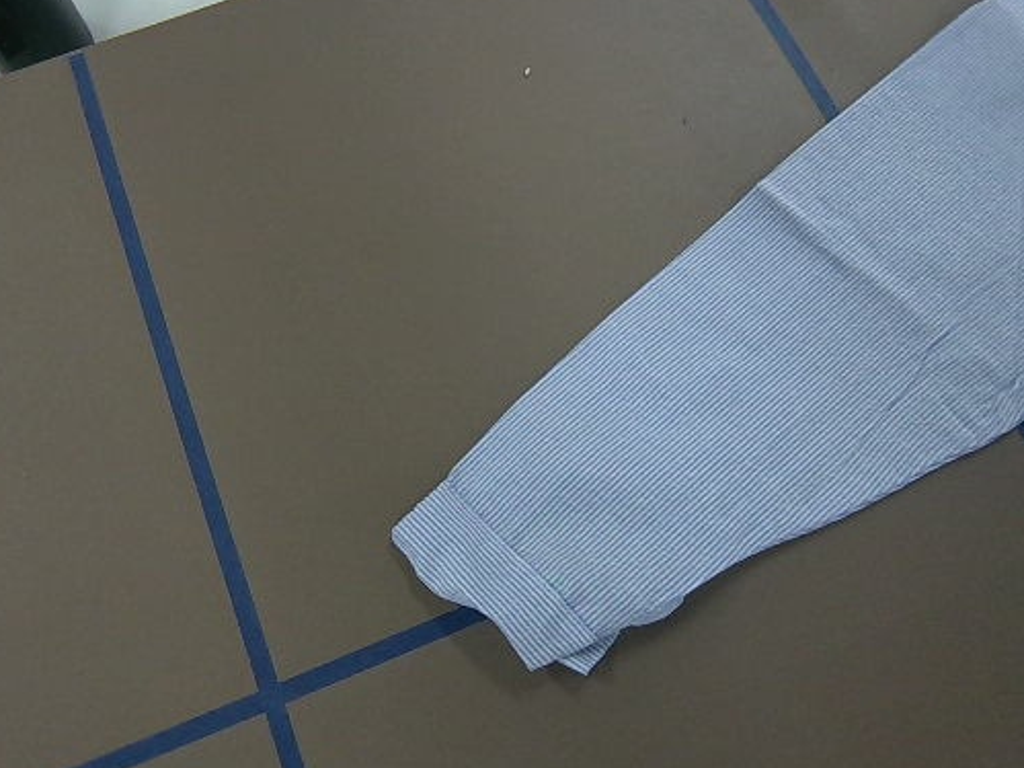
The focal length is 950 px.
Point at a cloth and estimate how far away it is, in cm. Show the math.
Location: (914, 284)
Edges: (740, 203), (950, 458)
Size in the image = √((950 − 740)² + (458 − 203)²) = 330 px
Physical size ≈ 17.3 cm
Depth = focal length × physical size / size in the image = 950 × 17.3 / 330 = 49.8 cm
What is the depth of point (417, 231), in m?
0.537
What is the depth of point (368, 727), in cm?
44.9
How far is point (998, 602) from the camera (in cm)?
45.9
